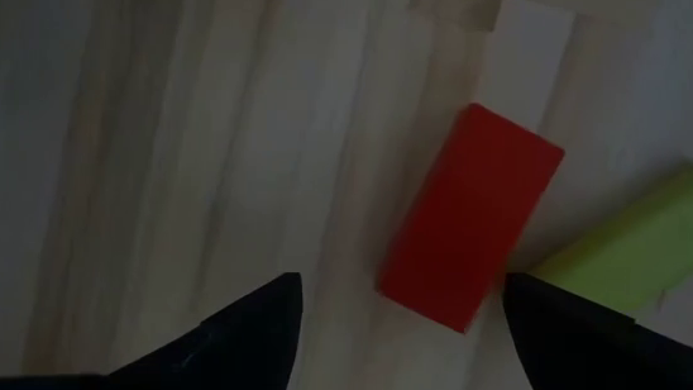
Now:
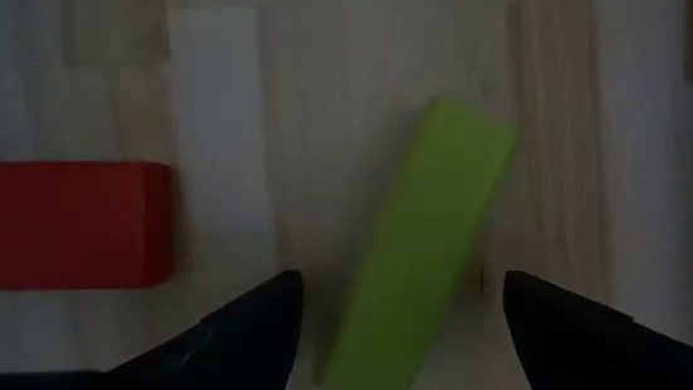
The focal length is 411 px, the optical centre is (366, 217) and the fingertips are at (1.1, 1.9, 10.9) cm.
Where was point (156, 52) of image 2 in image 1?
[482, 22]
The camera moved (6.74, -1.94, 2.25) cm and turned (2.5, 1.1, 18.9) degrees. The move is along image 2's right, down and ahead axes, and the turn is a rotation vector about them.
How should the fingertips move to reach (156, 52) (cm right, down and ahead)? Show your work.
Same point in image 1: (482, 22)
Lens distortion: small
Without the rotation = (482, 22) rotated by (-2.5, -1.1, -18.9) degrees = (407, 19)
Disparity in x = 407 - 156 = 251 px
Pixels from centre = 407 - 366 = 41 px
Depth = (focal length × move right - pixels from centre × move ahead) / disparity = (411 × 6.74 - 41 × 2.25) / 251 = (2770.14 - 92.25) / 251 = 2677.89 / 251 = 10.7 cm
Right of the camera = (x - centre x) × depth / focal length = (156 - 366) × 10.7 / 411 = -5.5 cm
Down from the camera = (y - centre y) × depth / focal length = (52 - 217) × 10.7 / 411 = -4.3 cm
Offset = (right, down, depth) - fingertips = (-5.5, -4.3, 10.7) - (1.1, 1.9, 10.9) = (-6.6, -6.2, -0.2) cm
Is that point where the fingertips would close? no
